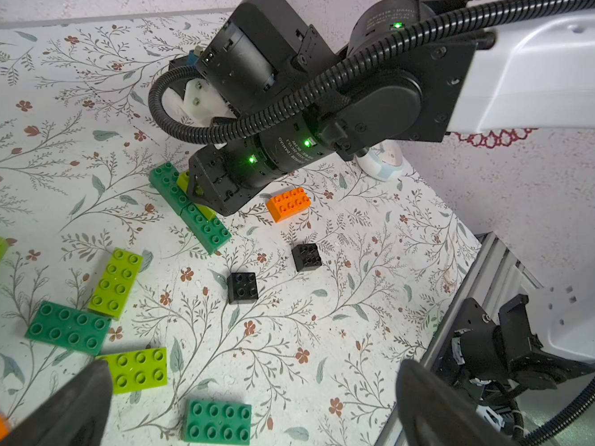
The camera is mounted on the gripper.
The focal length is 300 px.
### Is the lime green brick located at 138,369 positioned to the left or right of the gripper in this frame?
left

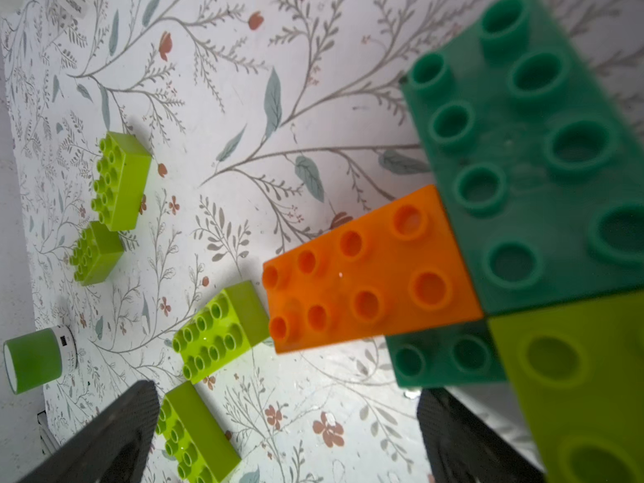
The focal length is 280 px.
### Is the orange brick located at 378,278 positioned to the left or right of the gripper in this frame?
right

